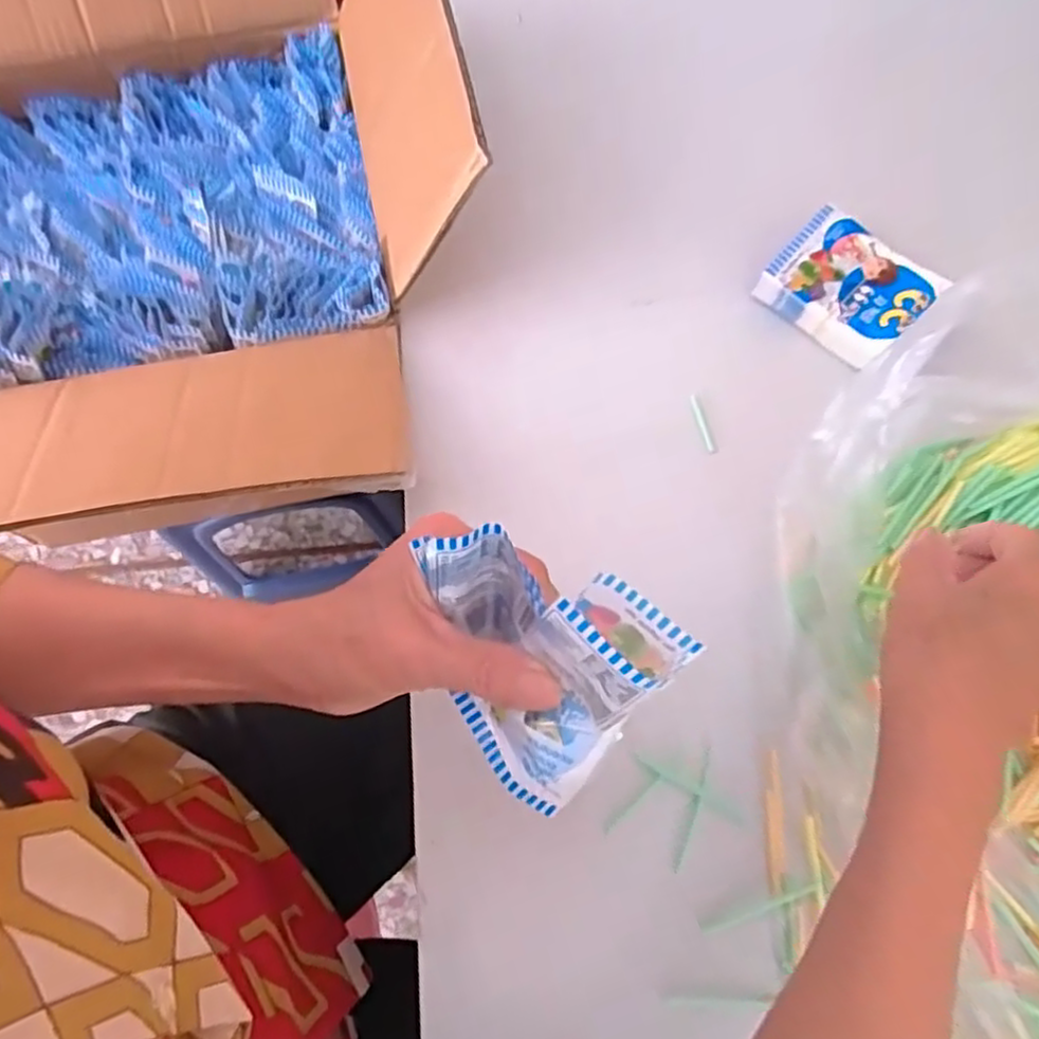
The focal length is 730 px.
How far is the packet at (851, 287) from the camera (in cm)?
44.8
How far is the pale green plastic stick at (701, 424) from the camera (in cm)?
44.3
